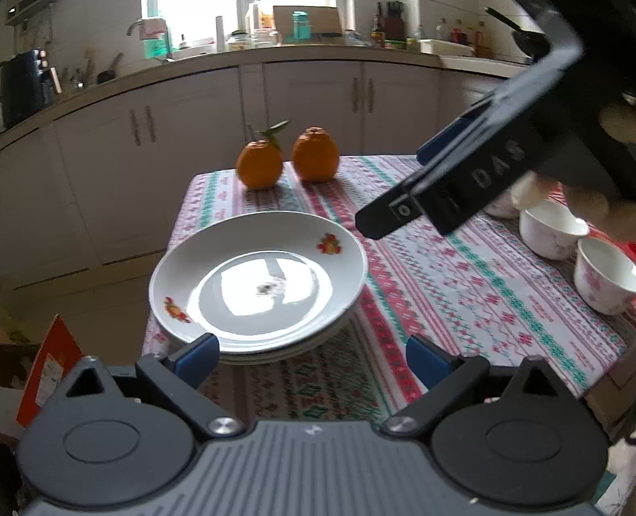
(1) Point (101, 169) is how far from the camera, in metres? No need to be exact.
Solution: 0.90 m
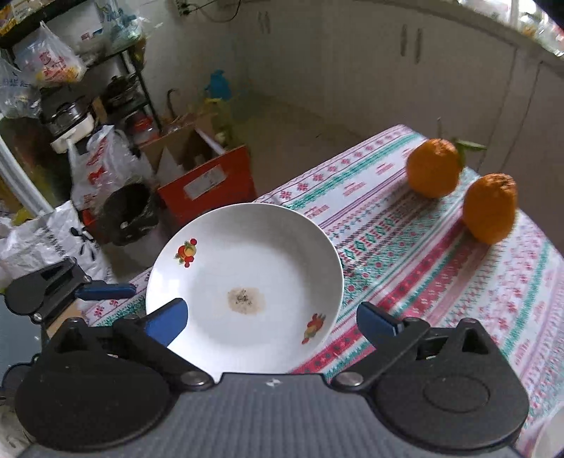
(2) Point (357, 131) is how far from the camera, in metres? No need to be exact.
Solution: 1.14 m
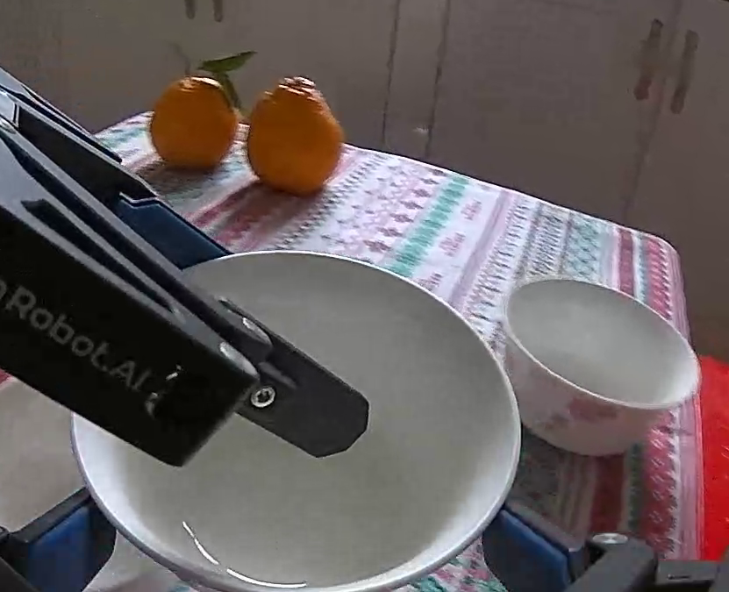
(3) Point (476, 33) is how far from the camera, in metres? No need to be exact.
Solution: 1.04 m
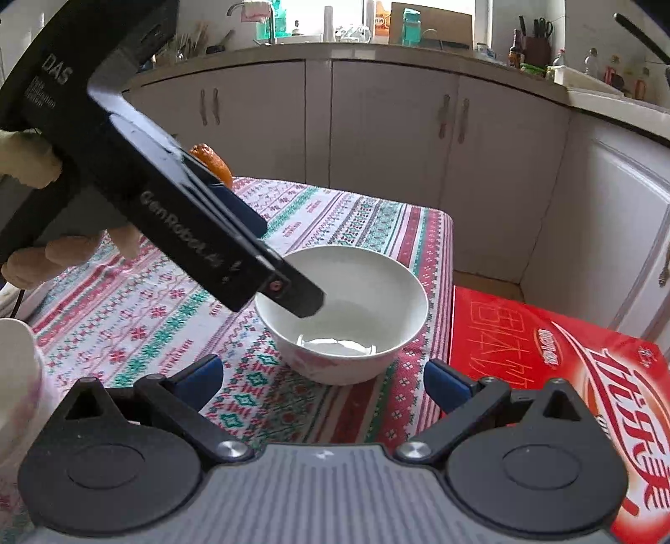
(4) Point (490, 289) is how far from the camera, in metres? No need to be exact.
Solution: 1.01 m
